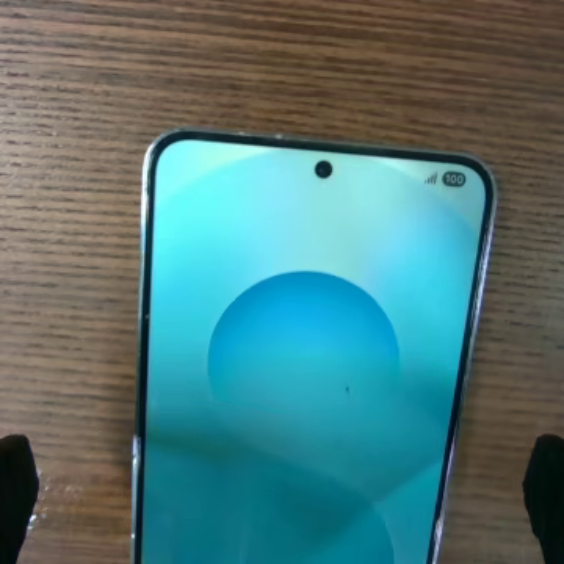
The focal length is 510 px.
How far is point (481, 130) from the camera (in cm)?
11.1
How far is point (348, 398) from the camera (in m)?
0.11
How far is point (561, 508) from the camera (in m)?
0.09
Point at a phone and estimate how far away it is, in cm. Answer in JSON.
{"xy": [318, 240], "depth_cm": 10.8}
